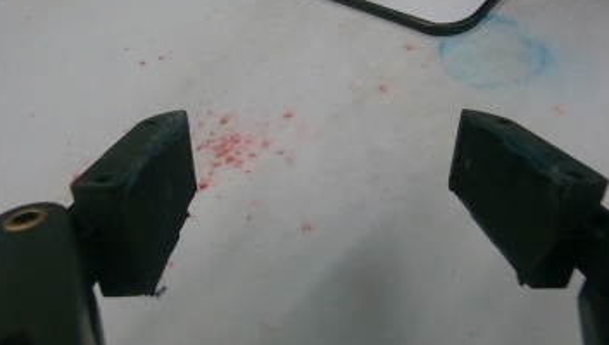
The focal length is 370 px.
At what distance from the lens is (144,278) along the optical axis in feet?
0.26

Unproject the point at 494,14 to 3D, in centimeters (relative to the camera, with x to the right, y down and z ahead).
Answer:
(9.3, -7.7, 17.9)

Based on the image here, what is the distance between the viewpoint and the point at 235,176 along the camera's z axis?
0.16m

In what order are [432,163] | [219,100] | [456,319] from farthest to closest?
[219,100] > [432,163] > [456,319]

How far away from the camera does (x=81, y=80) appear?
0.745 ft

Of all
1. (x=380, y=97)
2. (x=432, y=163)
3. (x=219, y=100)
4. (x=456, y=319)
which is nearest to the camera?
(x=456, y=319)

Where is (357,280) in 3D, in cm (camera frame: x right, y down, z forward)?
(1.8, 3.7, 12.9)

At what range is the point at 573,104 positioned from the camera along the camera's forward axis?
14.6 cm

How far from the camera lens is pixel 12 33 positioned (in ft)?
0.92

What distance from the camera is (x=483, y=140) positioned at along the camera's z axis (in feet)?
0.30

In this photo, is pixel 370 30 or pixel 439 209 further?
pixel 370 30

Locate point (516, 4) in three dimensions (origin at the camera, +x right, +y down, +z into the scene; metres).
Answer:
(0.104, -0.083, 0.180)

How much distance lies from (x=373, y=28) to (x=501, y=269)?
5.19 inches

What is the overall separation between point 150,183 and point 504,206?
80 mm

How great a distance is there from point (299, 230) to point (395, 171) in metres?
0.04

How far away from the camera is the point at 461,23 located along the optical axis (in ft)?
0.58

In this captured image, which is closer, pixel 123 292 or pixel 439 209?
pixel 123 292

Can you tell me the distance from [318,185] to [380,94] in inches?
2.10

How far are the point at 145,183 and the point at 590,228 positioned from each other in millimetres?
90

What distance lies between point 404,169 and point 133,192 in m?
0.10

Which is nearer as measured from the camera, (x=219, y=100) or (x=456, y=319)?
(x=456, y=319)

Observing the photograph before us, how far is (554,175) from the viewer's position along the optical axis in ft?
0.24

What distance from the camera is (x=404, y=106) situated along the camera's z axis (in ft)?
0.53
